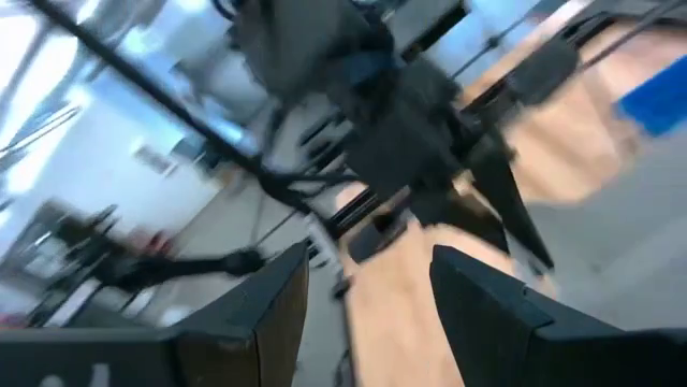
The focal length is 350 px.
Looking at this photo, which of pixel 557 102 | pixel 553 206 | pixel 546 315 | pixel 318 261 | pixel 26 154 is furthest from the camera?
pixel 26 154

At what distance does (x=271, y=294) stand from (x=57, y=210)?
6336mm

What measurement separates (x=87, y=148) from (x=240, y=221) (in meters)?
2.588

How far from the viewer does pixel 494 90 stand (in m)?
0.787

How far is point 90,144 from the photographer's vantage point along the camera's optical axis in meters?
4.899

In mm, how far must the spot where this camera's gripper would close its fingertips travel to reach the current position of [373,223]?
139

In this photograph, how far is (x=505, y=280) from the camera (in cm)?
8.0

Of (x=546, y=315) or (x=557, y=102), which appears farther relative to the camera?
(x=557, y=102)

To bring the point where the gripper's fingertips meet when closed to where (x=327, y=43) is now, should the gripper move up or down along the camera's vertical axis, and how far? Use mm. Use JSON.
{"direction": "up", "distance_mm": 101}

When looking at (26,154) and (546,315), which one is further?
(26,154)

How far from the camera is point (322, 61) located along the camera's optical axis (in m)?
0.197

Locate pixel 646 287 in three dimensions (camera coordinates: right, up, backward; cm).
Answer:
(34.1, -10.1, -38.4)

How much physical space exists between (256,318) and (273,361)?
12 millimetres

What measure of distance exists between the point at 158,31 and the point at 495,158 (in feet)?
18.352

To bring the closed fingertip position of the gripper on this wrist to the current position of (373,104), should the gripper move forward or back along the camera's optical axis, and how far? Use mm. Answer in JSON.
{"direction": "forward", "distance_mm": 122}

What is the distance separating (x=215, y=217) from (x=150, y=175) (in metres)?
1.162

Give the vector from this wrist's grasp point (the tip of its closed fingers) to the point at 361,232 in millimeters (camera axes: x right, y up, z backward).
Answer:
(4, -8, -143)

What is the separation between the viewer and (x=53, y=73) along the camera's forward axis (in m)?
4.451

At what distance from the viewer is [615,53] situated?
0.621 meters

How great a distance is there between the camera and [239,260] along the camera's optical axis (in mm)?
952

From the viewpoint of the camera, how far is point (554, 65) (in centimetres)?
19.3

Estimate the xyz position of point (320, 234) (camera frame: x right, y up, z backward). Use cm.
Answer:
(-4.9, -9.4, -84.7)

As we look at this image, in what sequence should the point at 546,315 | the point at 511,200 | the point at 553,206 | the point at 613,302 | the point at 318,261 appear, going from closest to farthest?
1. the point at 546,315
2. the point at 511,200
3. the point at 613,302
4. the point at 553,206
5. the point at 318,261

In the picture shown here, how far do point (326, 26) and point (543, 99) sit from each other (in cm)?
13.6

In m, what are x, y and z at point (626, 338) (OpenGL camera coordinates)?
(0.036, -0.018, -0.043)

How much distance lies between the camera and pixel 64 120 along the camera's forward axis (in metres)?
4.714

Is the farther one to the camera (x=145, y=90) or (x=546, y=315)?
(x=145, y=90)
